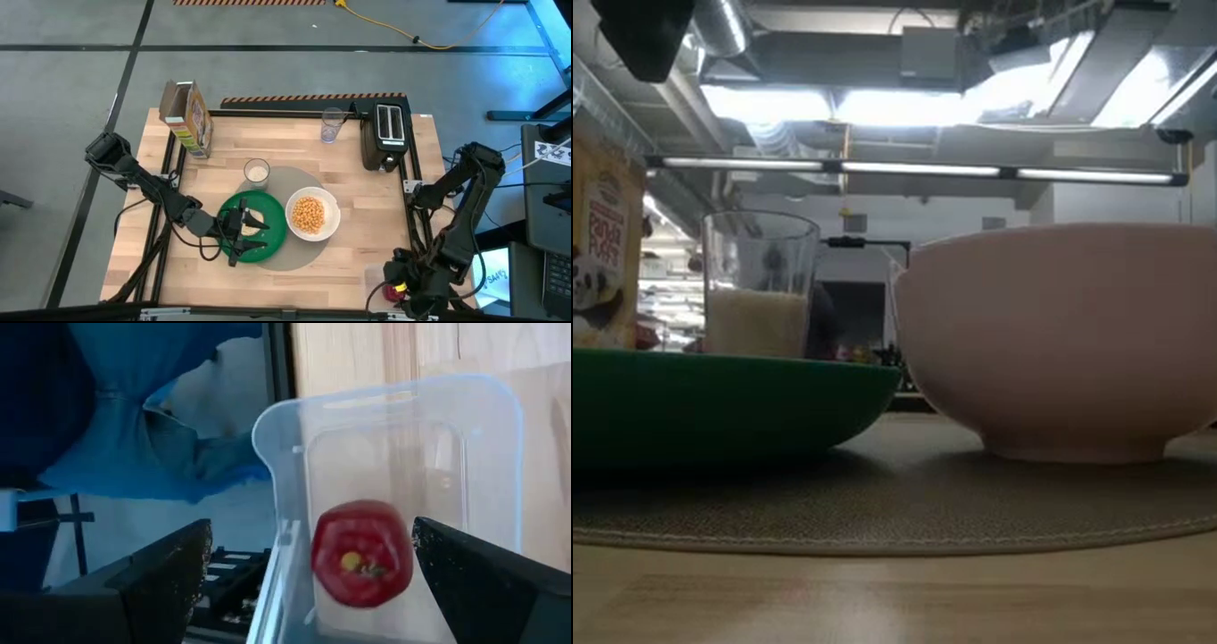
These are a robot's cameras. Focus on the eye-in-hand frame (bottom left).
How much should the claw move across and up or down to aim at the red apple at (362, 552), in centimeters? Round it. Right by 3 cm, then down by 4 cm
Would a 10 cm advance of the TCP along its approach vector fall short of the red apple at (362, 552)? Write 1 for yes and 0 for no. 0
